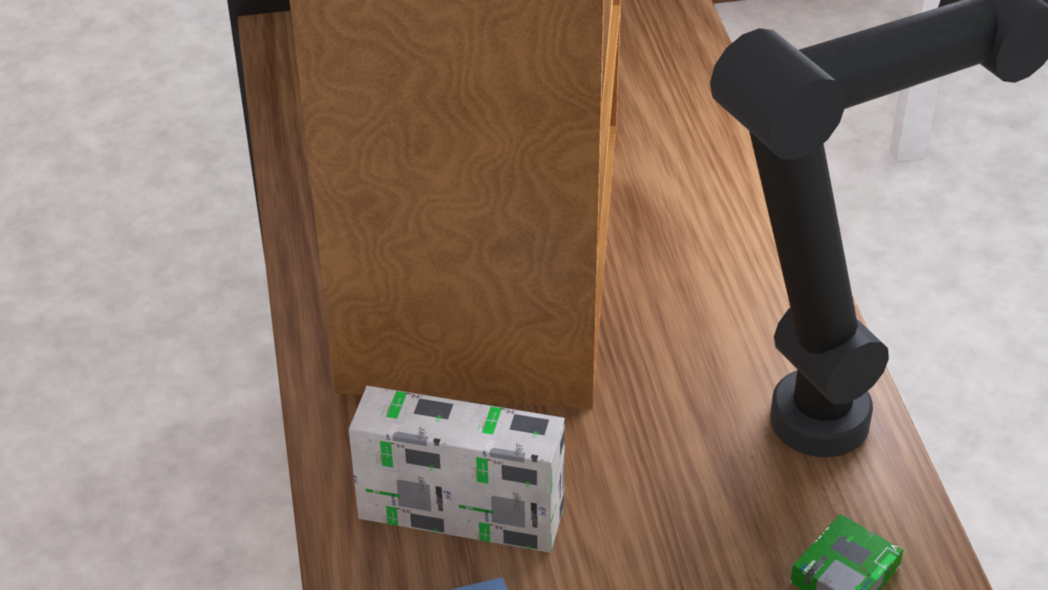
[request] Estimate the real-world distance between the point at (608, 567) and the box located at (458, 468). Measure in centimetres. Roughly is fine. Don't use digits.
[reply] Eighteen centimetres
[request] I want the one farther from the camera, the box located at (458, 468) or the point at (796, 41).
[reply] The point at (796, 41)
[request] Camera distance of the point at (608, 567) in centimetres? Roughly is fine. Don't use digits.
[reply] One hundred seventy centimetres
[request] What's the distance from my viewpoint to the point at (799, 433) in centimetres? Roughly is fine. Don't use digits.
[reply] One hundred seventy-eight centimetres
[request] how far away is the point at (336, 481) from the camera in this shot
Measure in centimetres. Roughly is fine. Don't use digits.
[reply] One hundred seventy-eight centimetres
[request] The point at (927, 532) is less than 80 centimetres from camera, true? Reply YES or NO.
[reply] NO
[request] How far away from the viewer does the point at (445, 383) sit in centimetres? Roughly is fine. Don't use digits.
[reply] One hundred eighty-five centimetres
